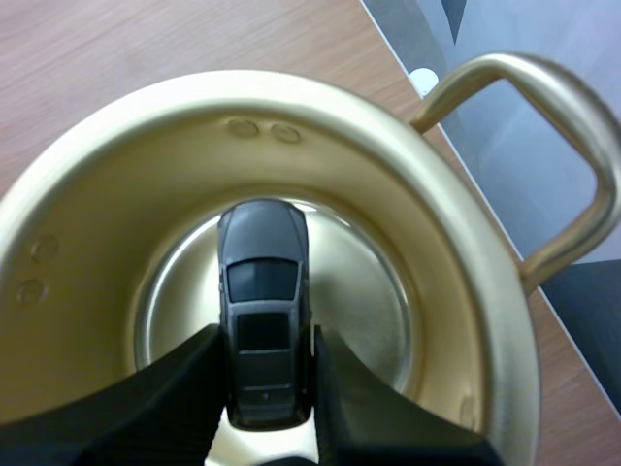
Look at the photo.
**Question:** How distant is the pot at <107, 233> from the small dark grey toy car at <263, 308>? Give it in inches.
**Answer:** roughly 3.0 inches

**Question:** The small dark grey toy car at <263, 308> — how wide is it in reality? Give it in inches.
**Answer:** roughly 1.0 inches

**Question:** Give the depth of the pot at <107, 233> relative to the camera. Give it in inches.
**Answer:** roughly 5.5 inches

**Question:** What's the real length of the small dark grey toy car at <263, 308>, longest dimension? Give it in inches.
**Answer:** roughly 2.6 inches

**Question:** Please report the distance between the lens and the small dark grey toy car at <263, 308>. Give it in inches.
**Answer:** roughly 4.1 inches

